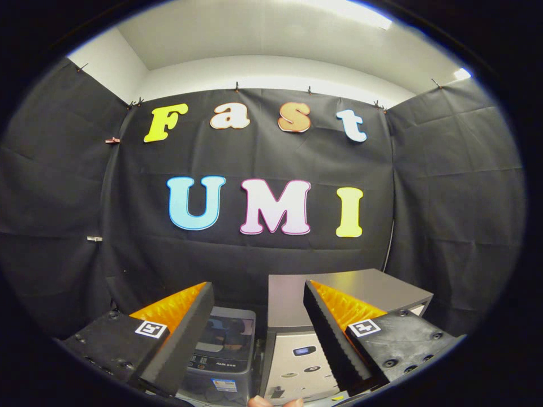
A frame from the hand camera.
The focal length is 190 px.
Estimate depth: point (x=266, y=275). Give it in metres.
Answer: 0.872 m
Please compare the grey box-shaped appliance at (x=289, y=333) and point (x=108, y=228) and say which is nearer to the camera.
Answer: the grey box-shaped appliance at (x=289, y=333)
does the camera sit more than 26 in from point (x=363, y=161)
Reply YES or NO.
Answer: YES
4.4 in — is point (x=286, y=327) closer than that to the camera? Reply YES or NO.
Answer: NO
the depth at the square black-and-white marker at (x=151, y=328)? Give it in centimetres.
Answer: 5.3 cm
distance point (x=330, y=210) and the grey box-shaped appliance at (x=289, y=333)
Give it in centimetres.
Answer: 78.6 cm
